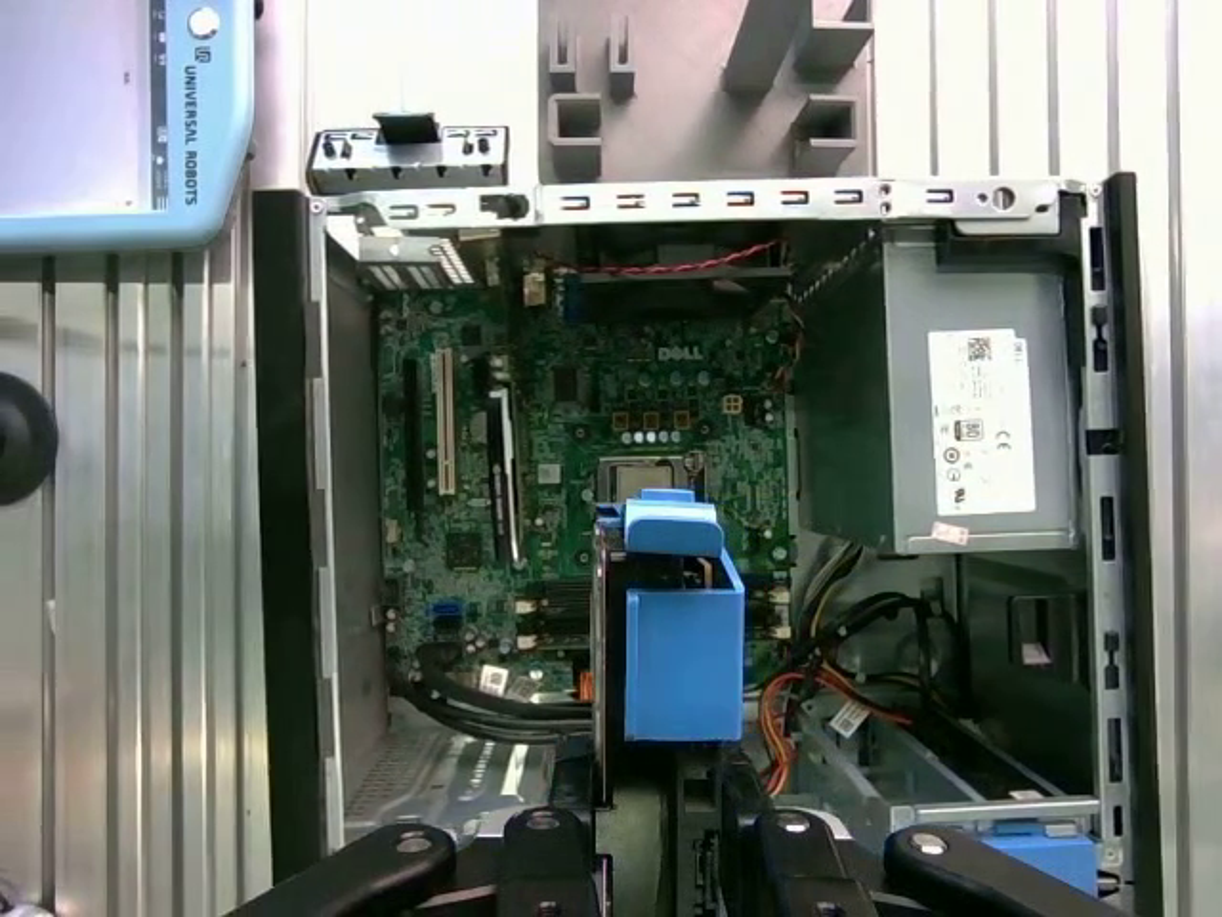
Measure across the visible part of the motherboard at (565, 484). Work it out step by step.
Physical size: about 24.4 cm
Endpoints: (382, 484), (789, 484)
Size in pixels = 789 - 382 = 407 px
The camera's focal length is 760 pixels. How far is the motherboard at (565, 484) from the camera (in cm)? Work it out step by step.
Depth = focal length * physical size / size in pixels = 760 * 24.4 / 407 = 45.6 cm
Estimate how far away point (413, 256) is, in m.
0.35
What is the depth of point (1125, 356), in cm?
30.3
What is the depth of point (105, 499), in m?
0.47
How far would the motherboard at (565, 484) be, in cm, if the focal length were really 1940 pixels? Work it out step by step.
Depth = focal length * physical size / size in pixels = 1940 * 24.4 / 407 = 116.3 cm
